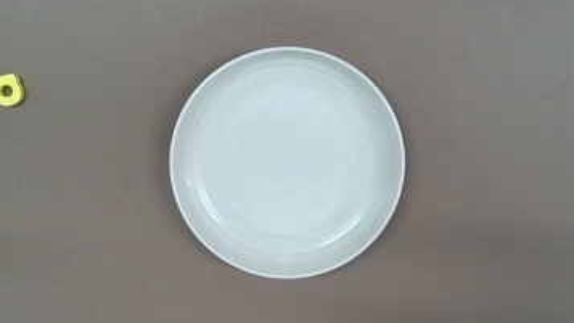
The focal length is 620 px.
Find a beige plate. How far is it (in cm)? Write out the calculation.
Pixel: (285, 163)
Opposite edges: (169, 163), (405, 163)
Size in pixels = 405 − 169 = 236 px
Physical size ≈ 20.0 cm
Depth = focal length × physical size / size in pixels = 620 × 20.0 / 236 = 52.5 cm
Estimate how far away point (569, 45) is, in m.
0.525
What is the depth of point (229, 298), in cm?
58.4
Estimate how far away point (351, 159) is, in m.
0.542
